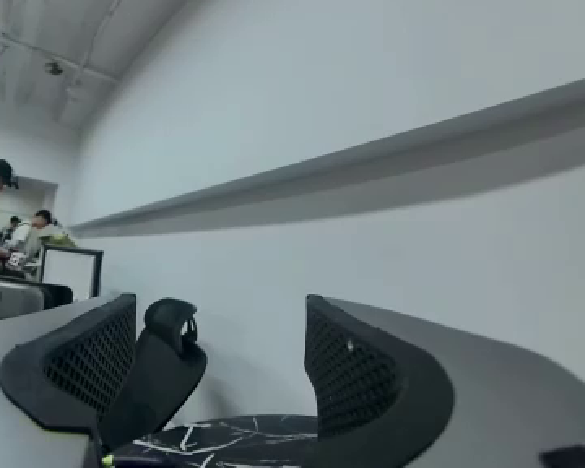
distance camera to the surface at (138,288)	152 cm
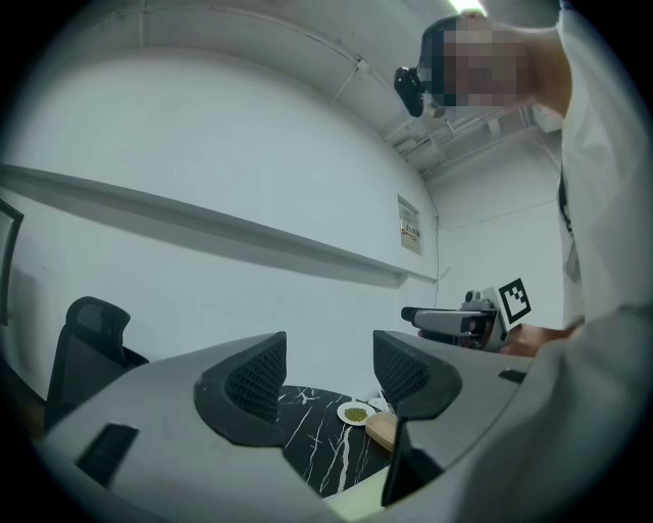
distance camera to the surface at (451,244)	157 cm
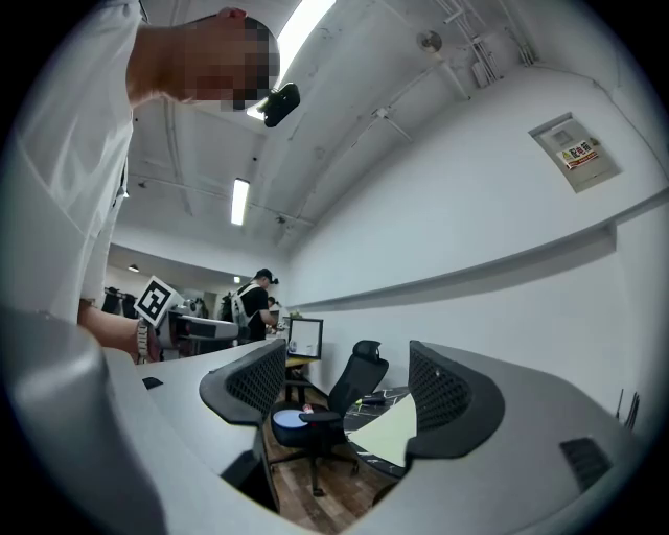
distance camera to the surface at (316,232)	309 cm
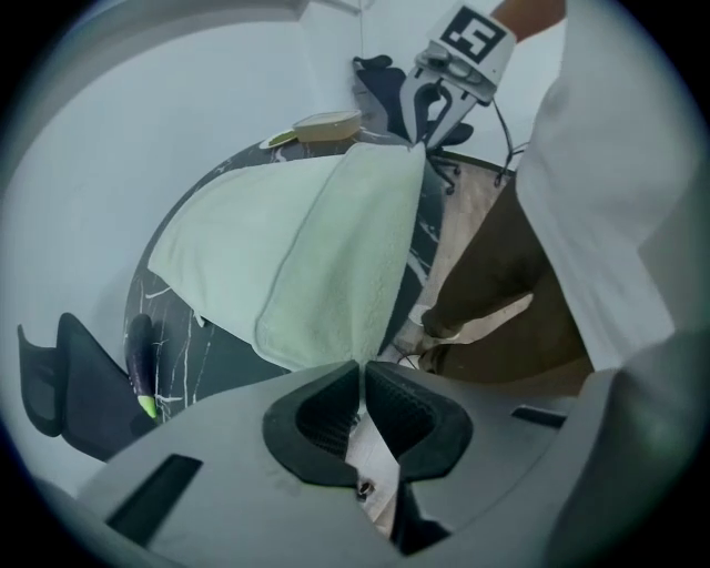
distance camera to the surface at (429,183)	21 cm
